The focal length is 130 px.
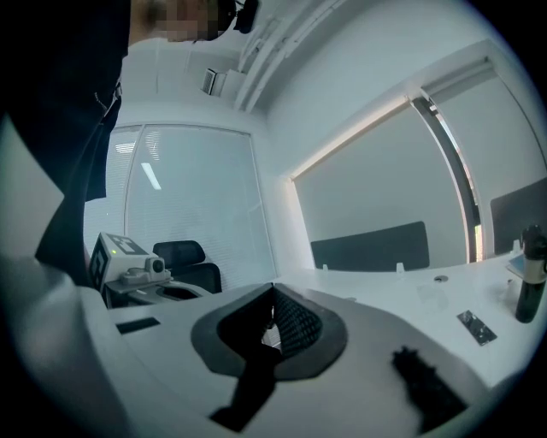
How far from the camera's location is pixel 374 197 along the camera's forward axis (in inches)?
30.10

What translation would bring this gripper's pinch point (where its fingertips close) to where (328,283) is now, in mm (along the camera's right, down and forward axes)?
(331, 353, 604)

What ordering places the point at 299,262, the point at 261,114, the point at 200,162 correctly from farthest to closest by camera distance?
the point at 261,114, the point at 299,262, the point at 200,162

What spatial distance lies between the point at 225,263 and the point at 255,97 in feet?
6.09

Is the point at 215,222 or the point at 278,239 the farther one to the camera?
the point at 278,239

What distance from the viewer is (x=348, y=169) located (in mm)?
905

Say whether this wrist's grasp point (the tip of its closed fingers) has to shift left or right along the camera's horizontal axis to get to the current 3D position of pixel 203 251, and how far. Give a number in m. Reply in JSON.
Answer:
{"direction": "left", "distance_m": 0.486}

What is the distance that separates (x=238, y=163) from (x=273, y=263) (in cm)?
102.4

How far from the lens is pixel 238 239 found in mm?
1043

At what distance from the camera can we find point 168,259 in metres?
0.67

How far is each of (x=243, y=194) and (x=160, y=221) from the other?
0.72m

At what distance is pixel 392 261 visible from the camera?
541mm

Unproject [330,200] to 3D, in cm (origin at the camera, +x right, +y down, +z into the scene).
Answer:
(47.3, -14.4, 106.8)

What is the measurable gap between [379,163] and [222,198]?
4.023 ft

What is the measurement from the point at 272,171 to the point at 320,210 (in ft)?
2.23

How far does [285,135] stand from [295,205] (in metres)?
0.79

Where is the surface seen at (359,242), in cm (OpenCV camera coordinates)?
(51.3, 15.5, 70.8)

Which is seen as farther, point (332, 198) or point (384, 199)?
point (332, 198)

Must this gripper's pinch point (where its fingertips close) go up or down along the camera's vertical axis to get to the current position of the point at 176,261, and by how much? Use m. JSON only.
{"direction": "down", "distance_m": 0.232}

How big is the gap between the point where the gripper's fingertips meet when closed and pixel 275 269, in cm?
110.6

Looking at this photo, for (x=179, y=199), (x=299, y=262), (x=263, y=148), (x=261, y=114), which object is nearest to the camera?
(x=179, y=199)

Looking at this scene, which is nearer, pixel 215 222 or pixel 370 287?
pixel 370 287

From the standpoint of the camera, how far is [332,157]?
1.01m

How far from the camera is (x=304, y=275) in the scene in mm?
966

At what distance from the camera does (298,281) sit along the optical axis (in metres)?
0.89

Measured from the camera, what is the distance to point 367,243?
0.67m

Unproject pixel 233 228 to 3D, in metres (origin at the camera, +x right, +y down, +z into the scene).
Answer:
(-0.347, 0.096, 1.042)
